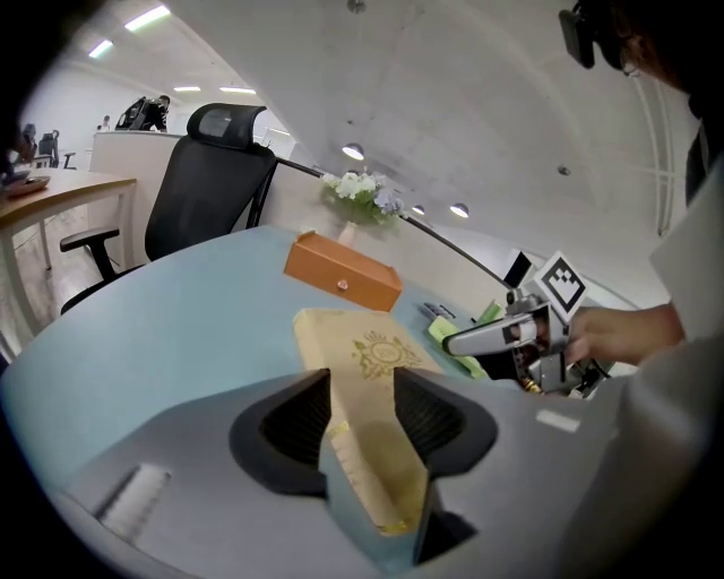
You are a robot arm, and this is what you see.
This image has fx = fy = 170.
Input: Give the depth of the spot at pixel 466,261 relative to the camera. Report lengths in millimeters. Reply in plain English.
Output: The estimated depth of the spot at pixel 466,261 from the camera is 781 mm.
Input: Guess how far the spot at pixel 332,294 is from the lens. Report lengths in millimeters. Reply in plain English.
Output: The spot at pixel 332,294 lies at roughly 350 mm from the camera.
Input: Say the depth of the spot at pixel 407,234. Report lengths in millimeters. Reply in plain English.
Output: Seen from the camera, the spot at pixel 407,234 lies at a depth of 696 mm.
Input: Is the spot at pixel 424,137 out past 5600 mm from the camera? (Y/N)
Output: N
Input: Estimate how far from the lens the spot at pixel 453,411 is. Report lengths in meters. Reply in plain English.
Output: The range from the camera to the spot at pixel 453,411 is 0.06 m.
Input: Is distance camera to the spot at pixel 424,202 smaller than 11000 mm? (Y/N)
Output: Y
